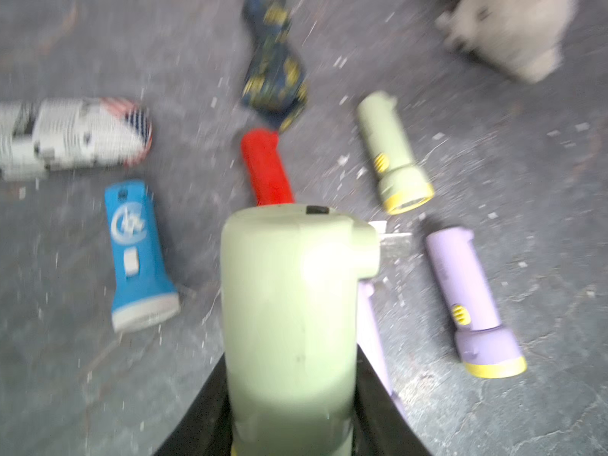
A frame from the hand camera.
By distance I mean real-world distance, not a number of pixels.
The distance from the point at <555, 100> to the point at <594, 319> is 9.9 inches.
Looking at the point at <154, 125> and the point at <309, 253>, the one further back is the point at <154, 125>.
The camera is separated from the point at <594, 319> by 11.1 inches.
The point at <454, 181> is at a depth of 11.5 inches.
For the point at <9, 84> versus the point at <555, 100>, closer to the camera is the point at <9, 84>.
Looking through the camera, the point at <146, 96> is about 10.4 inches away.
